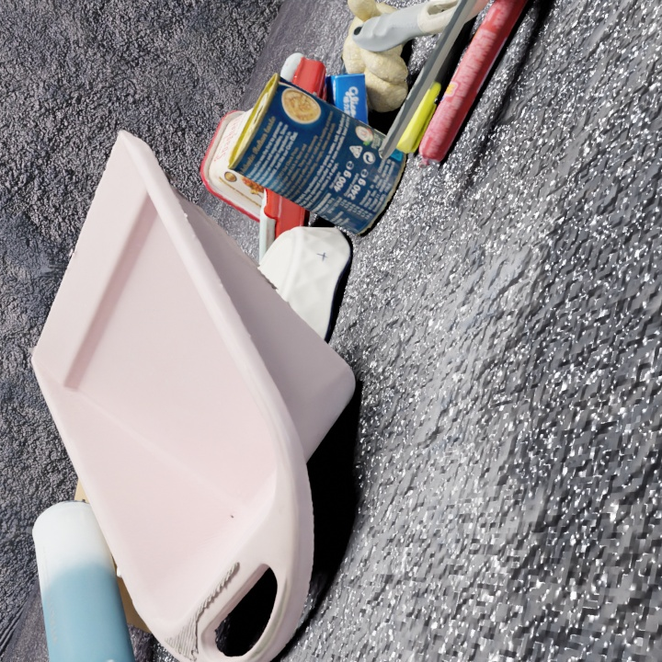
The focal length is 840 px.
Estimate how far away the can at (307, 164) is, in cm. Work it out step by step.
Edge pixels: (248, 119), (393, 196)
Physical span ≈ 12.0 cm
Span in pixels = √((393 - 248)² + (196 - 119)²) = 164 px
Distance from the camera = focal length · physical span / span in pixels = 840 · 12.0 / 164 = 61.5 cm
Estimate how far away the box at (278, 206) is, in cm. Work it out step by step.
Edge pixels: (294, 53), (269, 248)
Physical span ≈ 17.0 cm
Span in pixels = √((294 - 269)² + (248 - 53)²) = 197 px
Distance from the camera = focal length · physical span / span in pixels = 840 · 17.0 / 197 = 72.5 cm
